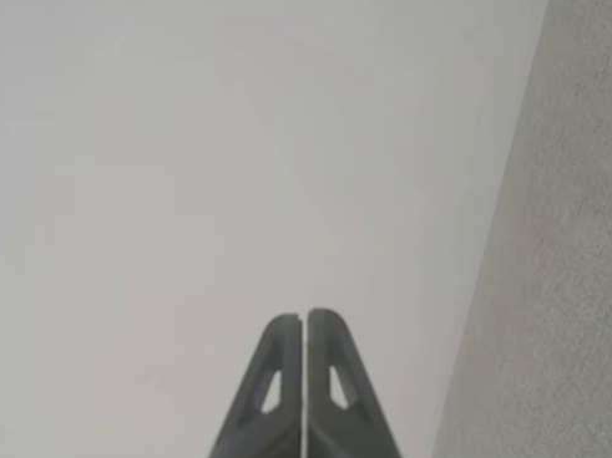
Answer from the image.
1. how far away is point column 4, row 34 from the camera in this shot
A rough figure will do.
45 centimeters
2. What is the depth value of point column 229, row 138? A rough figure will do.
50 centimeters
3. does point column 130, row 20 sit further than 100 centimeters away from the lens
Return a boolean.
false
4. Report the depth value at point column 272, row 80. A rough figure will do.
48 centimeters
5. Tell me the distance between the camera and point column 165, row 196. A rough figure will do.
52 centimeters
6. Say the depth of point column 213, row 284. A rough figure will do.
56 centimeters
